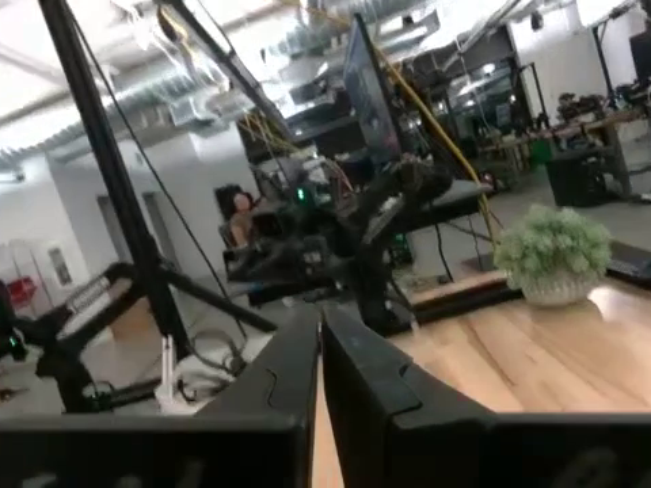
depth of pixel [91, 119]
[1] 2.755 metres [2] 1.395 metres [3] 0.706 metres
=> 3
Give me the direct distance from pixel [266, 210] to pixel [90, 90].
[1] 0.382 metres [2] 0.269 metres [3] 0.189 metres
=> 1
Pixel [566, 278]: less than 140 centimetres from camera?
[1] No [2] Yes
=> 2
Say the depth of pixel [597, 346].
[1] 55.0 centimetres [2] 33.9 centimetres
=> 1
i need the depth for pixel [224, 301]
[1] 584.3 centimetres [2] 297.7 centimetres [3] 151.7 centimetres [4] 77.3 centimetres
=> 4
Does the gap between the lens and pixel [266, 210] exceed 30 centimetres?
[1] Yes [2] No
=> 1
